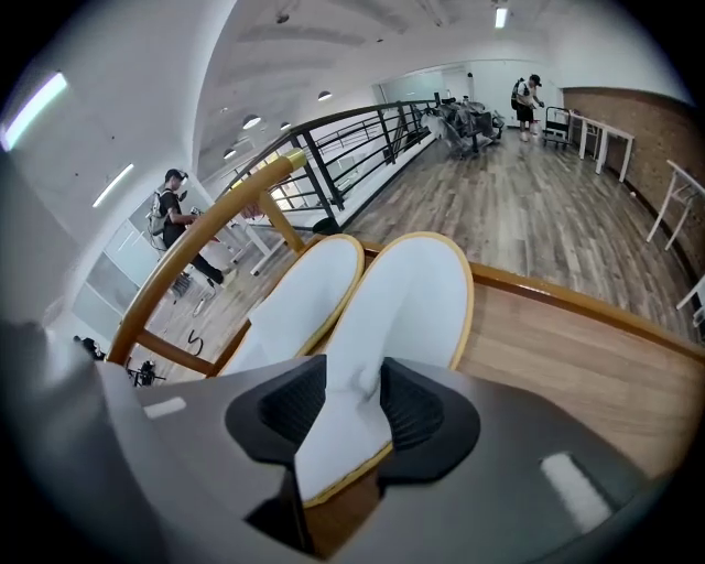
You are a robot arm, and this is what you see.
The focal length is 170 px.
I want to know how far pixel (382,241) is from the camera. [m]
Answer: 1.29
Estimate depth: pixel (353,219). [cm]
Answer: 170
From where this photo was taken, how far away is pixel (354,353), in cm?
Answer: 13
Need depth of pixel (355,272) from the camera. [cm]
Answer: 19
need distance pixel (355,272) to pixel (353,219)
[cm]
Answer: 162
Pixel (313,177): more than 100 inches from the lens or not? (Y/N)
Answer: N
